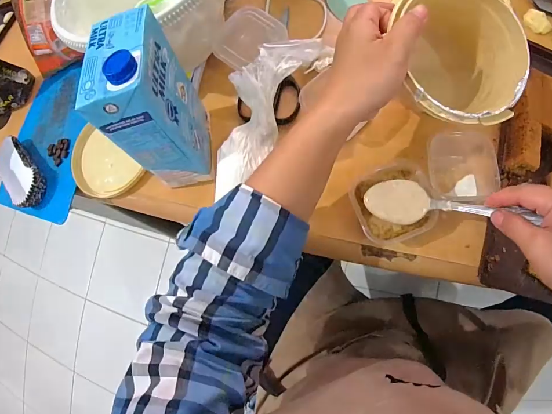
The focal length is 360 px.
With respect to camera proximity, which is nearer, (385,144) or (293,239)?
(293,239)

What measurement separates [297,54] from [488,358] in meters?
0.499

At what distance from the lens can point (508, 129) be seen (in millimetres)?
350

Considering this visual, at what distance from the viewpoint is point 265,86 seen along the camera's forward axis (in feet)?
1.137

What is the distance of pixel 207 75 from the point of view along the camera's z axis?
1.469 ft

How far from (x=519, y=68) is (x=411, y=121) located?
15.5 centimetres

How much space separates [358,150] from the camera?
0.392m

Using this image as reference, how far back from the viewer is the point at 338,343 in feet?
1.496

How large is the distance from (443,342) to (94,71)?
1.802 ft

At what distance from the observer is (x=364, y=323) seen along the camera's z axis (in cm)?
50.9

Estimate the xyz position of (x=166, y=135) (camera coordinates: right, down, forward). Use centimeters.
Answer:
(-9.5, -6.1, 29.5)

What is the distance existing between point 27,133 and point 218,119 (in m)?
0.346

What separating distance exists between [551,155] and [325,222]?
0.297 metres

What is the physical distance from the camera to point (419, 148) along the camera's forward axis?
379mm

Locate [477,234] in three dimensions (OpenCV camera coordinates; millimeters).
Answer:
(220, 31, 346)

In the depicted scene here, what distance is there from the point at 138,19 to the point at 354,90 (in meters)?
0.183

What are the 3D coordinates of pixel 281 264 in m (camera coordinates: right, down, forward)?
(0.004, 0.045, 0.278)

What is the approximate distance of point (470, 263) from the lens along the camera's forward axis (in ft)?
1.116

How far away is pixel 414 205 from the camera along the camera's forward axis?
0.295 metres
